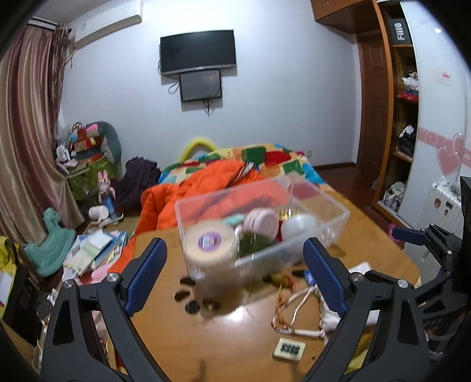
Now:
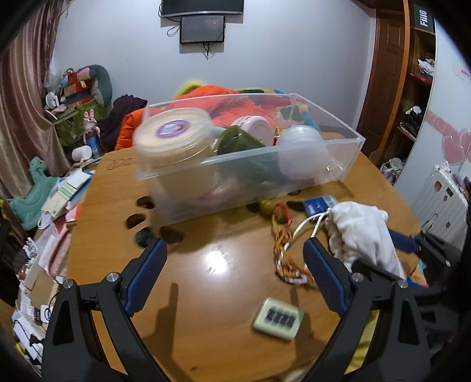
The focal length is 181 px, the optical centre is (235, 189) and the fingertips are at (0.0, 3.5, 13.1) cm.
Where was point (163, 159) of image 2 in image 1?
[208, 267]
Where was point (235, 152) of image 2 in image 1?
[253, 253]
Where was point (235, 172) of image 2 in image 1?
[254, 264]
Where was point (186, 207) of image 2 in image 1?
[220, 286]
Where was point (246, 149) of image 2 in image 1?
[261, 249]
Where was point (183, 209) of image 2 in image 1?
[219, 287]
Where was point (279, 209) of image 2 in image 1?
[285, 279]
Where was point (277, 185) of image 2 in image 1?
[284, 262]
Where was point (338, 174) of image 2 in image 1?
[332, 239]
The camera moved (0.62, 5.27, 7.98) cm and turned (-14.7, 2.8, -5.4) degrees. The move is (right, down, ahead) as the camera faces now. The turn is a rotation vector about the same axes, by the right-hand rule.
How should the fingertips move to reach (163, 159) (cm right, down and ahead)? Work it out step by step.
Match in image 1: (208, 267)
Lens distortion: too large to triangulate
Estimated depth ≈ 11.8 cm
Right of the camera ≈ -5.0 cm
Down from the camera ≈ -2.1 cm
Offset = (right, down, depth) - fingertips = (-5.0, -2.1, 11.8) - (0.0, 3.5, 13.1) = (-5.0, -5.6, -1.3) cm
Between the fingers? no
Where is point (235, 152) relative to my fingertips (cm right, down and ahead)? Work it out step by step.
Match in image 1: (253, 253)
Lens distortion: too large to triangulate
Estimated depth ≈ 13.9 cm
Right of the camera = (x - centre x) * depth / focal length = (235 - 235) * 13.9 / 181 = 0.0 cm
Down from the camera = (y - centre y) * depth / focal length = (152 - 189) * 13.9 / 181 = -2.8 cm
Offset = (right, down, depth) - fingertips = (0.0, -2.8, 13.9) - (0.0, 3.5, 13.1) = (0.0, -6.3, 0.8) cm
Between the fingers? no
